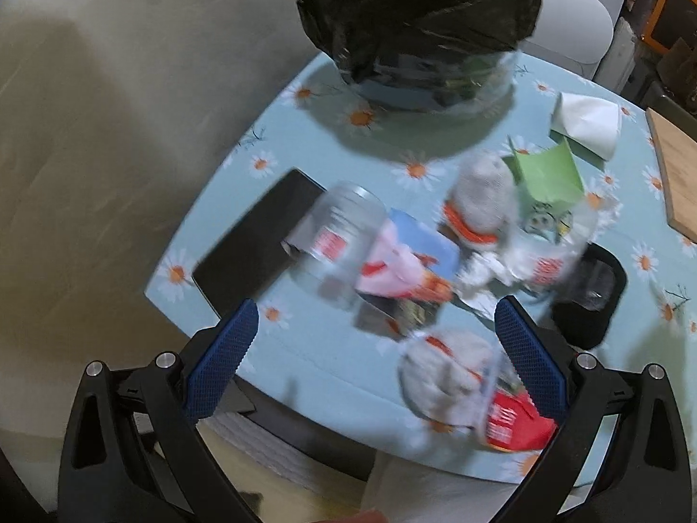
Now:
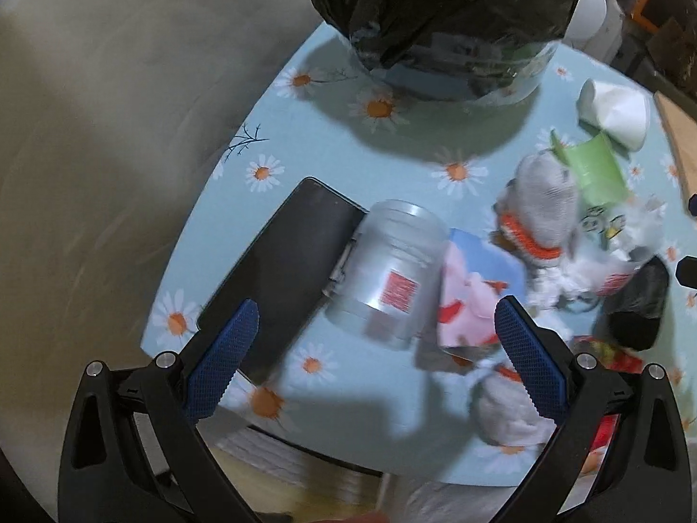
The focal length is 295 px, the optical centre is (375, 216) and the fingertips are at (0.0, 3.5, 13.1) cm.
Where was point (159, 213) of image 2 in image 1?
[174, 190]
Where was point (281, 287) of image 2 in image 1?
[261, 252]
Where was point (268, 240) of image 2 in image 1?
[256, 215]
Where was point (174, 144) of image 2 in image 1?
[194, 138]
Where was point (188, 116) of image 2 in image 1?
[208, 116]
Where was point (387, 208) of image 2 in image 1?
[340, 187]
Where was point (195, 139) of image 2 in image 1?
[212, 135]
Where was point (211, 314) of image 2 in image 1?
[205, 272]
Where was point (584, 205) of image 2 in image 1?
[527, 200]
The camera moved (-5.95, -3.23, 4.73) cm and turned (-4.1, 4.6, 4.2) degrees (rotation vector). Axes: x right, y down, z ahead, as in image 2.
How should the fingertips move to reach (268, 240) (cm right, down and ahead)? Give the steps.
In image 1: (256, 215)
Lens distortion: too large to triangulate
Depth by eye: about 22.5 cm
Right of the camera: about -8.6 cm
Down from the camera: about 1.9 cm
Offset = (right, down, depth) - fingertips = (-8.6, 1.9, 22.5) - (0.0, 3.5, 13.1) = (-8.6, -1.6, 9.4) cm
Between the fingers? no
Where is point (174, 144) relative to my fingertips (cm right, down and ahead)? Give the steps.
In image 1: (194, 138)
Lens distortion: too large to triangulate
Depth by eye: about 23.7 cm
Right of the camera: about -20.0 cm
Down from the camera: about -7.2 cm
Offset = (right, down, depth) - fingertips = (-20.0, -7.2, 23.7) - (0.0, 3.5, 13.1) = (-20.0, -10.7, 10.6) cm
Between the fingers? no
